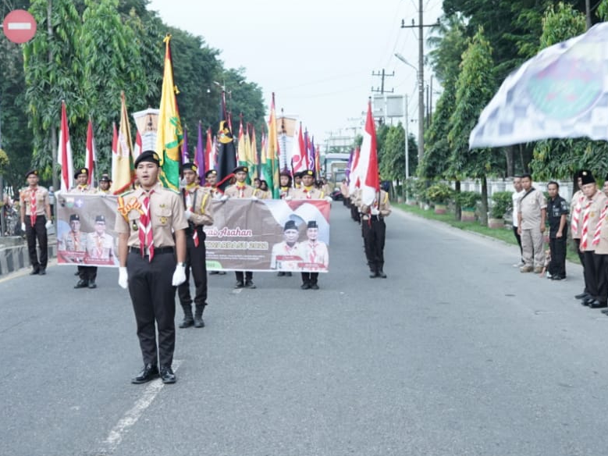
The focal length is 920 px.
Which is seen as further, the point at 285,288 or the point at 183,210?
the point at 285,288

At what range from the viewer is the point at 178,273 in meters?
7.68

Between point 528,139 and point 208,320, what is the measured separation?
5637mm

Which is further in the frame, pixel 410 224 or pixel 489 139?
pixel 410 224

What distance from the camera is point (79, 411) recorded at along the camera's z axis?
6.47 m

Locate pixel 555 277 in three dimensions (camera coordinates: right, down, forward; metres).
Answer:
(4.41, 0.87, 16.00)

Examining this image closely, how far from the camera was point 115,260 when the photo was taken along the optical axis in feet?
48.9

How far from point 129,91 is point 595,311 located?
730 inches

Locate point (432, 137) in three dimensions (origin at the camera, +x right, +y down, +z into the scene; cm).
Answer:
(584, -410, 4195)

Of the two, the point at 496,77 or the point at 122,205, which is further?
the point at 496,77

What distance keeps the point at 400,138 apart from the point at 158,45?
3696 centimetres

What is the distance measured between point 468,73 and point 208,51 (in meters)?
37.4

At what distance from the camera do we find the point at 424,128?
60355 mm

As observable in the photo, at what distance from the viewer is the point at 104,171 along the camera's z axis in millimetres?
30100

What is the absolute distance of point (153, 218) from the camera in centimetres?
765

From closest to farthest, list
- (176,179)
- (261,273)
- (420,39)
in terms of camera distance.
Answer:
(176,179)
(261,273)
(420,39)

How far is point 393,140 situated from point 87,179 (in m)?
63.0

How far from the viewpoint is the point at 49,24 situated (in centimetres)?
2406

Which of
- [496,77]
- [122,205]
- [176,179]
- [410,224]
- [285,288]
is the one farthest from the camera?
[410,224]

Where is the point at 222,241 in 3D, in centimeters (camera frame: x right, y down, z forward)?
(-130, 22, 1455)

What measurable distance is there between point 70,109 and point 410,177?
155 feet

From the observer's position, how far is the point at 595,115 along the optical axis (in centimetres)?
587

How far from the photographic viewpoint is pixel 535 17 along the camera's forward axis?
86.3 feet
